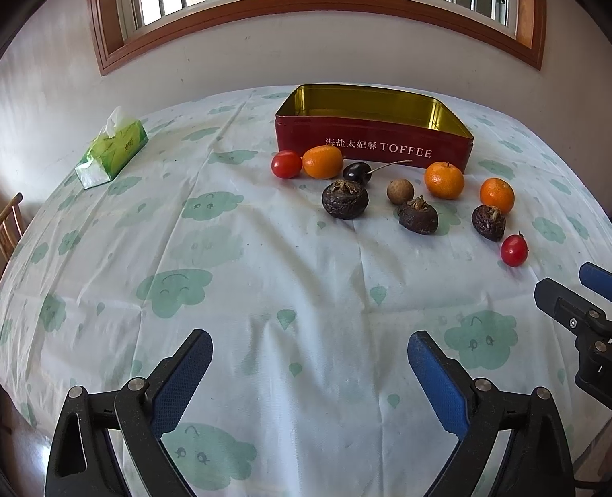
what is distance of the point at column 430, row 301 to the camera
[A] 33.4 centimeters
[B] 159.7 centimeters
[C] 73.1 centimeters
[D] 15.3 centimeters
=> D
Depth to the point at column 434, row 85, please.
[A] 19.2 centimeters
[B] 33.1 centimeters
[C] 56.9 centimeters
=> C
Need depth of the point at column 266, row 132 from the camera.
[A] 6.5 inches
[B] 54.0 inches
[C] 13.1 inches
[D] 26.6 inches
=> C
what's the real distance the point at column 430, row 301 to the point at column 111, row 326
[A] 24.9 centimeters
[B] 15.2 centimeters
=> A
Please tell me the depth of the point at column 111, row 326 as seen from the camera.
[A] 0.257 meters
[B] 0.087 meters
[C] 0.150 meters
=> C
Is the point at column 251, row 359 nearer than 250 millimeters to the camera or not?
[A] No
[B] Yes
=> B
